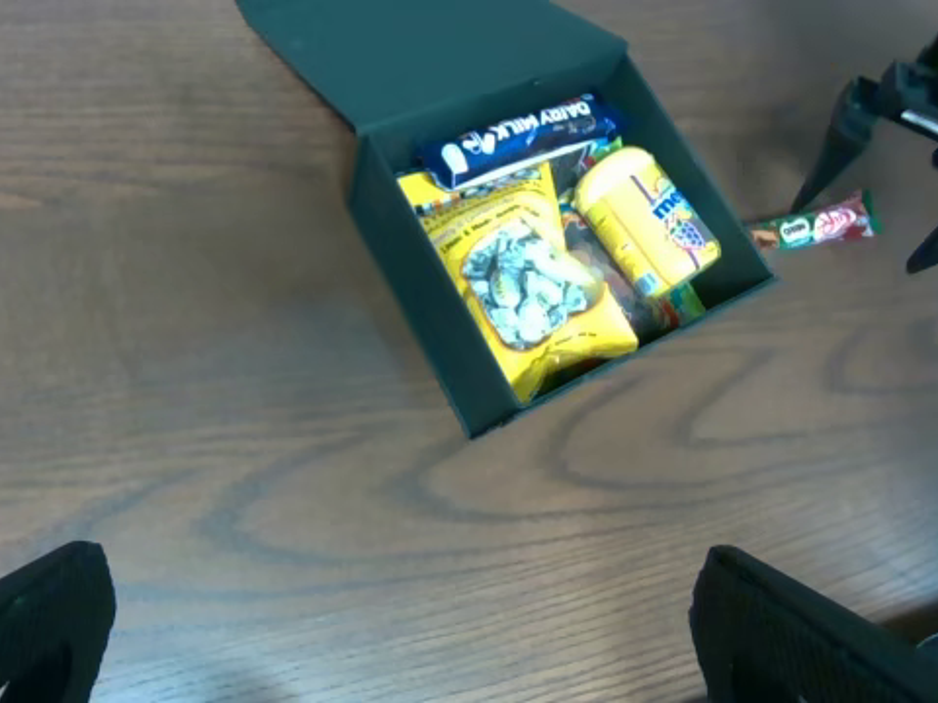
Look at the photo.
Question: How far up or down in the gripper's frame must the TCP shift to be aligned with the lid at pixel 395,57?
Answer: Move the gripper 0.062 meters up.

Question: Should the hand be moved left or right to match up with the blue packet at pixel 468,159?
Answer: Right for the blue packet at pixel 468,159.

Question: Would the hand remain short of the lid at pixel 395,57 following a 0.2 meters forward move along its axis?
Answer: Yes.

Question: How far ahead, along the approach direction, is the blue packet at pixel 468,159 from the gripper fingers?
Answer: 0.343 meters in the pointing direction.

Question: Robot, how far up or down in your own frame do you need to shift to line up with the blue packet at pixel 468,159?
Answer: Nudge it 0.005 meters up.

